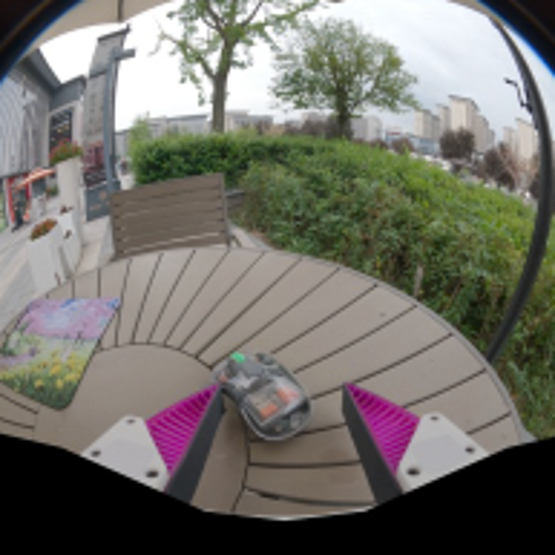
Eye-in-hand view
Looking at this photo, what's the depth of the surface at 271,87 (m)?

Somewhere near 4.742 m.

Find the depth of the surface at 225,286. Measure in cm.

I'd say 38.3 cm.

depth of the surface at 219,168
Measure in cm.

Close to 327.3 cm.

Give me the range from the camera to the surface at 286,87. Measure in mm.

Its depth is about 4843 mm.

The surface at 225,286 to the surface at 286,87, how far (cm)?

approx 647.9 cm

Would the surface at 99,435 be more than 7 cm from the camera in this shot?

Yes

